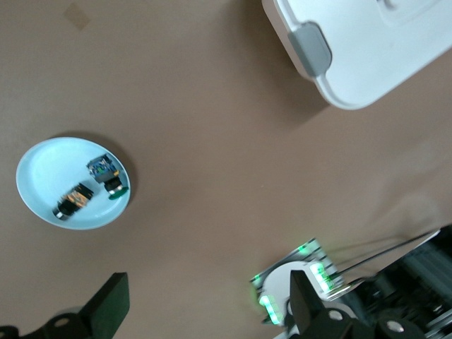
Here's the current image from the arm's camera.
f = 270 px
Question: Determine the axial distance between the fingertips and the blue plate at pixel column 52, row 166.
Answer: ~321 mm

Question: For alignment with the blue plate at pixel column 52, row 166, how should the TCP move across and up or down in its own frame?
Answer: 301 mm left and 45 mm up

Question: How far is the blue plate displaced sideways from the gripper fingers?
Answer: 301 mm left

